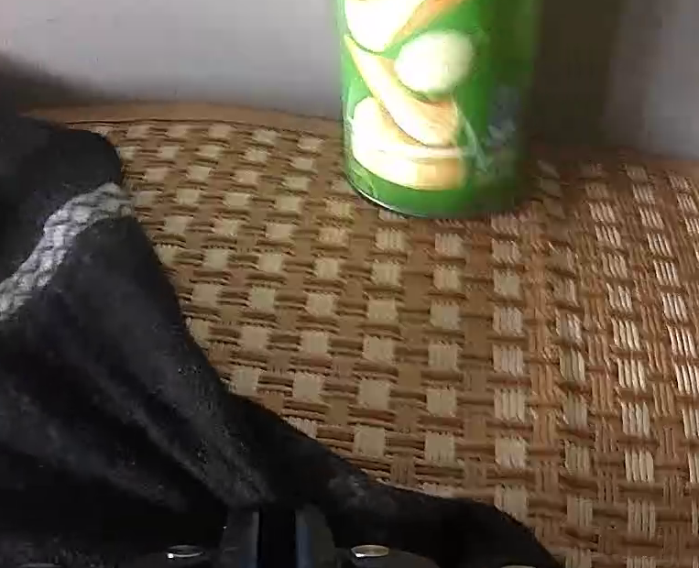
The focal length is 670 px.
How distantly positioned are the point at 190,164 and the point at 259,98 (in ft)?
0.16

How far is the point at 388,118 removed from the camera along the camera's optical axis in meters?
0.20

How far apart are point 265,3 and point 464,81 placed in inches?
4.06

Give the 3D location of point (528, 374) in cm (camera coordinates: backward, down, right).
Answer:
(-18.3, 2.4, 5.0)

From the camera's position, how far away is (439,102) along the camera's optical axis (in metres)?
0.19

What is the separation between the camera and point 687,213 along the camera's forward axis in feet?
0.74

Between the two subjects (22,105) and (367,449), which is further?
(22,105)

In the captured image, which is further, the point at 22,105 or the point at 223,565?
the point at 22,105

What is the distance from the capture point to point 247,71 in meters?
0.27

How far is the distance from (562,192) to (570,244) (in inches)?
1.08

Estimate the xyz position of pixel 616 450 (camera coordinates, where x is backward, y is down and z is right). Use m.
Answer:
(-0.166, 0.042, 0.071)

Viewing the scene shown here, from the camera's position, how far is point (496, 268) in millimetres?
209

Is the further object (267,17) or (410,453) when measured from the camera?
(267,17)

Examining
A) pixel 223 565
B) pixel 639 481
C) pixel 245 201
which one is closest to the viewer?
pixel 223 565

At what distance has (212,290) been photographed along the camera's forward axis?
20.7 centimetres

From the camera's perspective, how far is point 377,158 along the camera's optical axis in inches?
8.47

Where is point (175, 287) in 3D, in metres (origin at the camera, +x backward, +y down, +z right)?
(-0.209, 0.000, -0.054)

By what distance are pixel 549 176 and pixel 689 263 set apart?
0.06 meters

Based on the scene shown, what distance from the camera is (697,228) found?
221 mm

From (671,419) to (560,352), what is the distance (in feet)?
0.12

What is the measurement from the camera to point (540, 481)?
0.16m

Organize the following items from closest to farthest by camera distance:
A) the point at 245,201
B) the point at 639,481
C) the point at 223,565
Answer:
the point at 223,565, the point at 639,481, the point at 245,201

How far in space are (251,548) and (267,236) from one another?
0.13 meters
